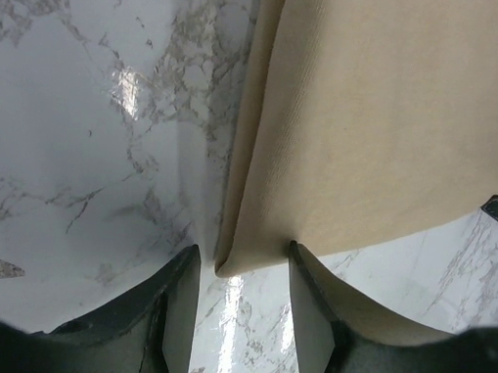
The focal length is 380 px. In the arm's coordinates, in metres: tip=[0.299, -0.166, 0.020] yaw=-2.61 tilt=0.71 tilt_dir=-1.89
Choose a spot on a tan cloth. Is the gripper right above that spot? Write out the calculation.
Tan cloth: at (400, 109)
Going straight down, the gripper lands at: (234, 247)
Offset right in the picture ≈ 0.085 m
Offset up in the picture ≈ 0.046 m
Picture right, in the arm's axes = (cos(yaw), sin(yaw)) = (cos(-2.61), sin(-2.61)) = (-0.862, -0.507)
Picture up, in the arm's axes = (-sin(yaw), cos(yaw)) = (0.507, -0.862)
Move = offset right × picture right + offset up × picture up = 0.085 × (-0.862, -0.507) + 0.046 × (0.507, -0.862) = (-0.050, -0.083) m
Goal = tip + move = (0.299, -0.166) + (-0.050, -0.083) = (0.249, -0.249) m
Distance to move = √((-0.050)² + (-0.083)²) = 0.097 m
Lined up (within 0.02 m)? 0.097 ≥ 0.02, so no
